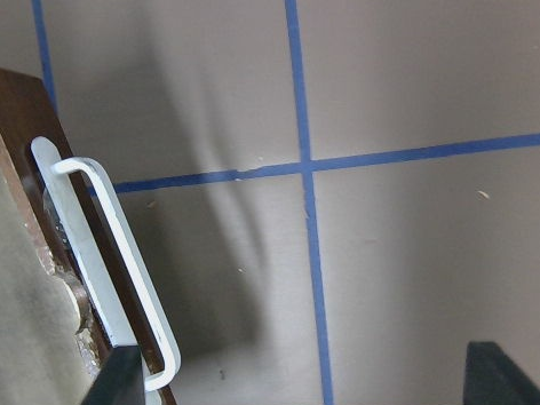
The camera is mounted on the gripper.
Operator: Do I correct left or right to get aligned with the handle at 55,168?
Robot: Left.
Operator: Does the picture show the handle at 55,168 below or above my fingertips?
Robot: Above.
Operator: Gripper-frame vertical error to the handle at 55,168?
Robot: Up: 3.6 centimetres.
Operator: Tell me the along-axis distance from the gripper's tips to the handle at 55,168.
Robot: 20.0 centimetres.
